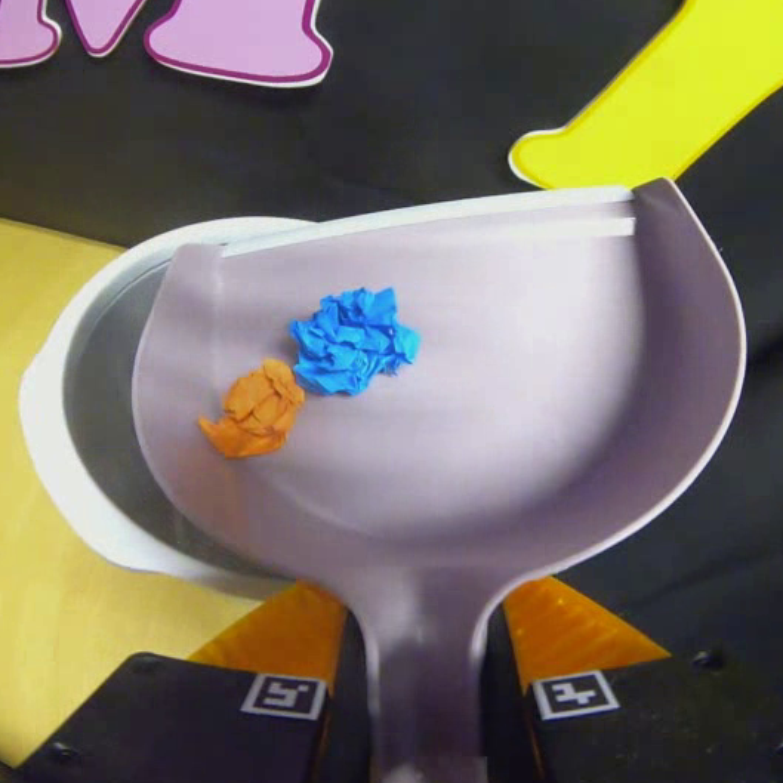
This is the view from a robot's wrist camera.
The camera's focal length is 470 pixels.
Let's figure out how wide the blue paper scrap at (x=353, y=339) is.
The blue paper scrap at (x=353, y=339): about 4.5 cm.
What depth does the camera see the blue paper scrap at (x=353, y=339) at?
It's 16.9 cm away.
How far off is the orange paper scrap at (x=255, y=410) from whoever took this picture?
Maybe 16.9 cm.
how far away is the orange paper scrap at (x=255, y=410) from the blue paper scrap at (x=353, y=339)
roughly 4.8 cm
